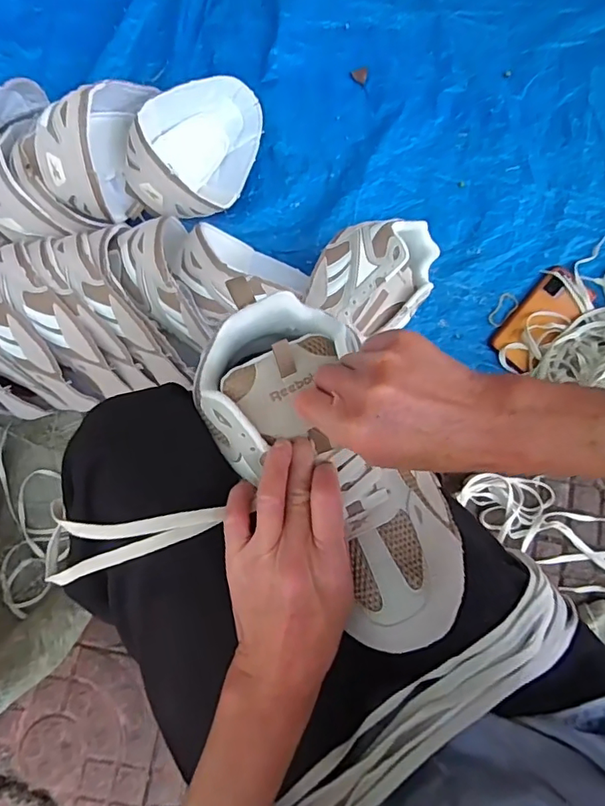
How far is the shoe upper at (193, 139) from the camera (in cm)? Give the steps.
Edges: (193, 80), (193, 218)
True size: about 19.8 cm
Apparent size = 218 - 80 = 138 px
Focal length: about 510 px
Depth = focal length * true size / apparent size = 510 * 19.8 / 138 = 73.2 cm
